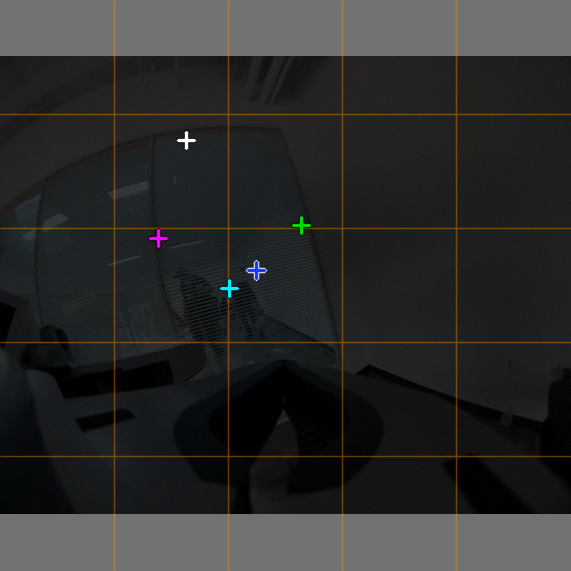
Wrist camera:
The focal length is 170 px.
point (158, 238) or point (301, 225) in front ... Point (158, 238)
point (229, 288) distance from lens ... 1.03m
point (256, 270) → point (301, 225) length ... 0.47m
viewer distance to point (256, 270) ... 1.09m
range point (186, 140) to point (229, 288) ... 1.20m
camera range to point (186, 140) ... 0.94m
